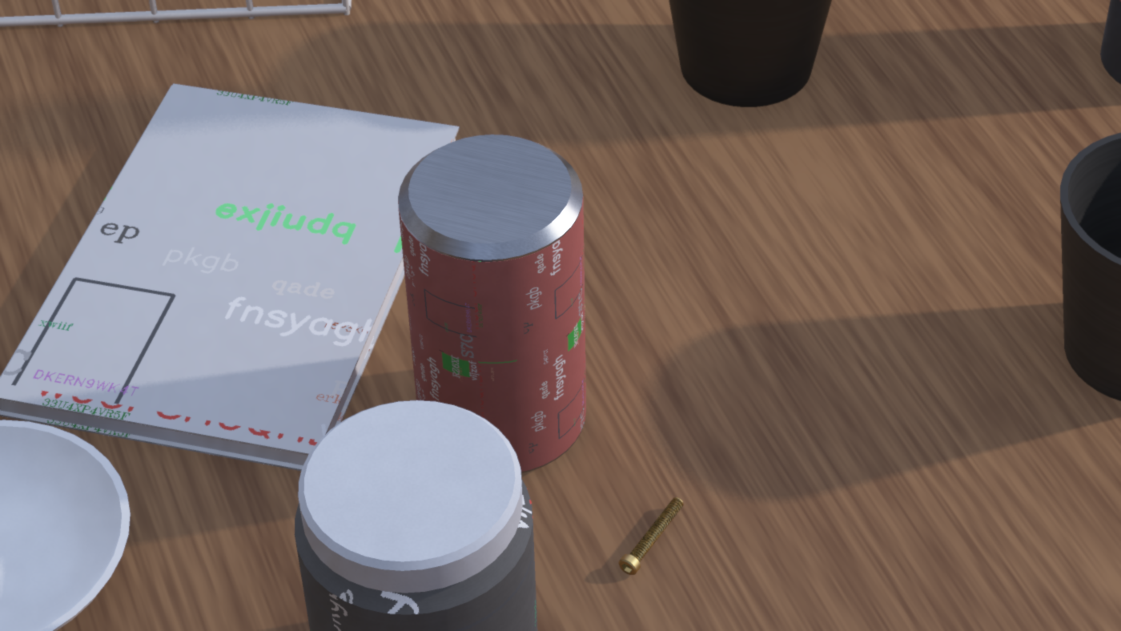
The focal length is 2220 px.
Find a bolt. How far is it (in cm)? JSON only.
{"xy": [649, 538], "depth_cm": 82.2}
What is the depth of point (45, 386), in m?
0.875
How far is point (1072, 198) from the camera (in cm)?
85.6
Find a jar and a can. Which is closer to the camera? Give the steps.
Jar: pixel (415, 524), depth ≈ 69.1 cm
Can: pixel (499, 288), depth ≈ 77.7 cm
Depths: 69.1 < 77.7
Closer to the camera: jar
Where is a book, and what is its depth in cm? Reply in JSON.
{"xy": [227, 279], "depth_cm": 91.6}
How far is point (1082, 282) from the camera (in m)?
0.840
